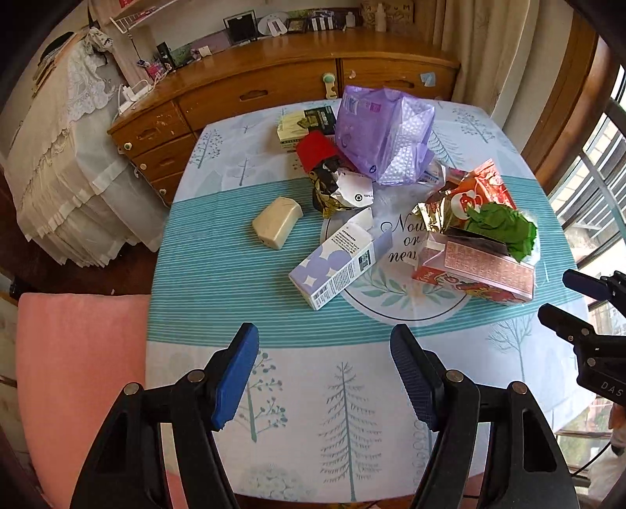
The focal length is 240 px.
### What would you say the width of the trash seen at (348, 253) is? Round it.
Somewhere near 5 centimetres.

### how long is the trash seen at (348, 253) actually, not in the image
Round it.
Looks like 10 centimetres.

### How far off is the wooden dresser from whoever took this picture? Round it.
The camera is 50 centimetres from the wooden dresser.

### Where along the depth axis is the trash seen at (348, 253), counting from the camera? Round it.
It's roughly 25 centimetres from the lens.

